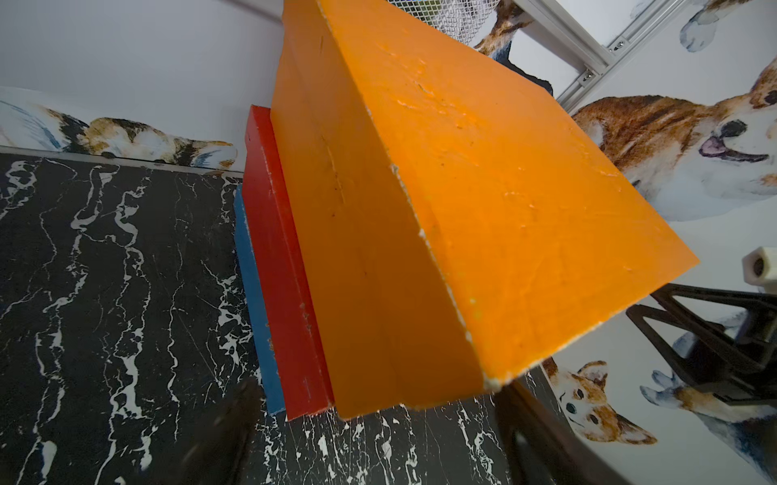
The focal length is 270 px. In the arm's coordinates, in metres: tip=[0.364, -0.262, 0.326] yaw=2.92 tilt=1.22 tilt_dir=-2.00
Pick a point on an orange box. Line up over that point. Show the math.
Orange box: at (478, 235)
Where the gripper would land: (246, 450)
Offset right in the picture ≈ 0.018 m
Offset up in the picture ≈ 0.043 m
Picture right, in the arm's axes = (cos(yaw), sin(yaw)) = (cos(2.92), sin(2.92)) = (-0.976, 0.220)
Picture up, in the arm's axes = (-sin(yaw), cos(yaw)) = (-0.220, -0.976)
Move = offset right × picture right + offset up × picture up = 0.018 × (-0.976, 0.220) + 0.043 × (-0.220, -0.976) = (-0.027, -0.038) m
Target = tip + move = (0.364, -0.262) + (-0.027, -0.038) = (0.337, -0.300) m
Length of the move = √((-0.027)² + (-0.038)²) = 0.047 m
Lined up before the move (within 0.02 m)? 0.047 ≥ 0.02, so no
